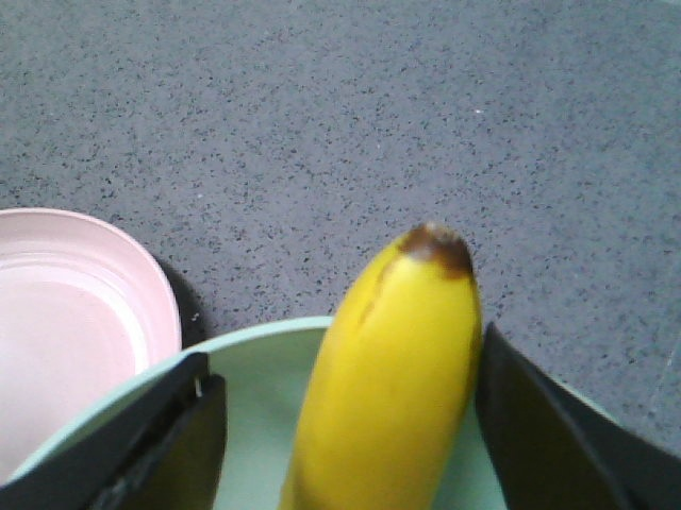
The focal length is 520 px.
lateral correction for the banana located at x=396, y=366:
right: 0.4 inches
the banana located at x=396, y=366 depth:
4.2 inches
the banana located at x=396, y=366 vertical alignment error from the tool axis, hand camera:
up: 0.4 inches
